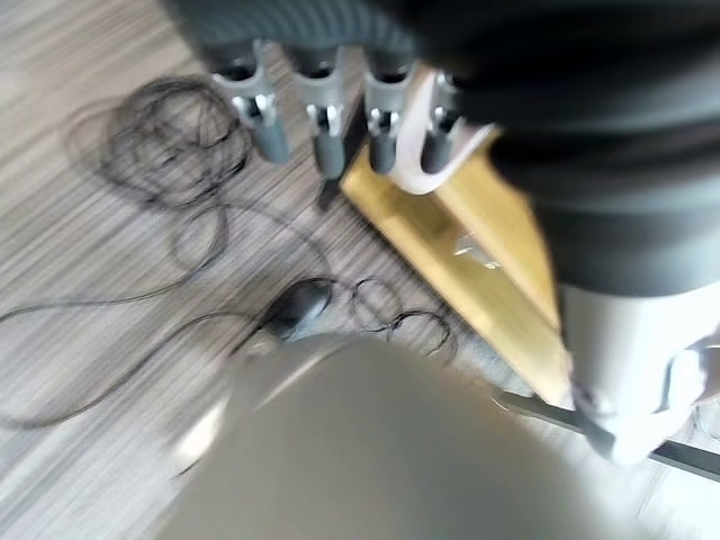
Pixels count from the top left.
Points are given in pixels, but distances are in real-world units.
[INFO] distance pixel (351, 52) to pixel (528, 482): 72.1 centimeters
[INFO] pixel (134, 320) depth: 52.4 centimeters
[INFO] pixel (342, 353) range from camera: 18.5 centimeters
[INFO] pixel (567, 174) or pixel (249, 278) nearer camera: pixel (567, 174)
